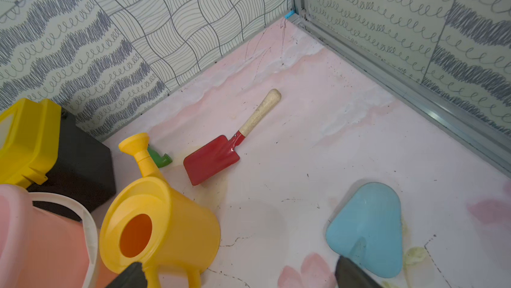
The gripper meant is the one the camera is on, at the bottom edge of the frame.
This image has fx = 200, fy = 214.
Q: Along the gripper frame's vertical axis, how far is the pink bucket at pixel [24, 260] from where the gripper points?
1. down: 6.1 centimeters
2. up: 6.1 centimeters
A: 1
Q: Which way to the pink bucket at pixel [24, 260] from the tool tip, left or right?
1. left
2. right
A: 1
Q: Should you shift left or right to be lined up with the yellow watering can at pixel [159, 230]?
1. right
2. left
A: 2
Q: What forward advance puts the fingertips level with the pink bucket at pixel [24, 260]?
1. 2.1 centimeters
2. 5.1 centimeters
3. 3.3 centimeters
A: 2
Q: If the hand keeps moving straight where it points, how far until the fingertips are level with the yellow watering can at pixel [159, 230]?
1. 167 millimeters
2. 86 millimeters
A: 2
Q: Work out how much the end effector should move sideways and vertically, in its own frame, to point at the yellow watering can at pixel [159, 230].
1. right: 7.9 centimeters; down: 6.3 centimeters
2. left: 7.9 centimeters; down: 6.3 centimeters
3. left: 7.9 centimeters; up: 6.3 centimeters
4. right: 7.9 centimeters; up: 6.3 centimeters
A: 2
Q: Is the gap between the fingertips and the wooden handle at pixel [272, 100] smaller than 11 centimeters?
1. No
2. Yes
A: 1
